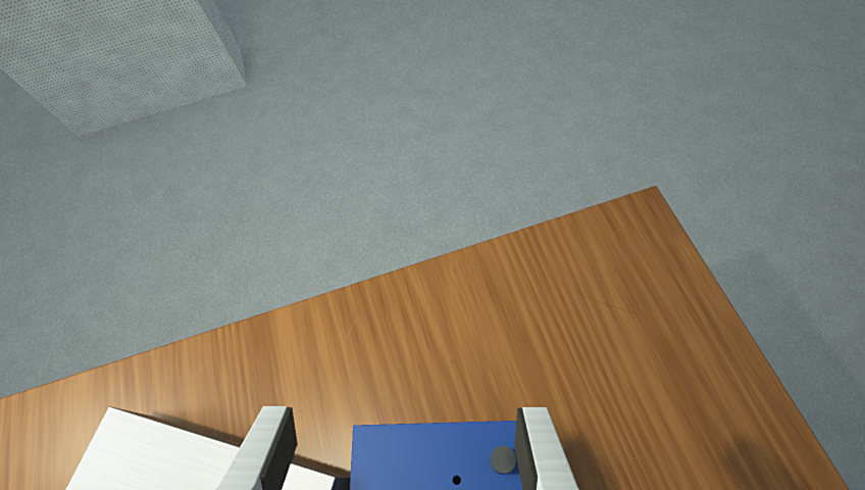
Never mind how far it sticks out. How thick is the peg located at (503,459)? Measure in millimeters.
15
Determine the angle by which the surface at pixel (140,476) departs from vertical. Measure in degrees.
90
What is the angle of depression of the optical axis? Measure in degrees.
63
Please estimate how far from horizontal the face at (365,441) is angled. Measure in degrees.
0
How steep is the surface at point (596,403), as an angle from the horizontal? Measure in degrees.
0
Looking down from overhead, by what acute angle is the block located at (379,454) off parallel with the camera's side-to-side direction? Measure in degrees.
1
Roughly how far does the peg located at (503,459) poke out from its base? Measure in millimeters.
33
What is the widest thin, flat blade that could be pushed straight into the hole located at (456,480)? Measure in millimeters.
6
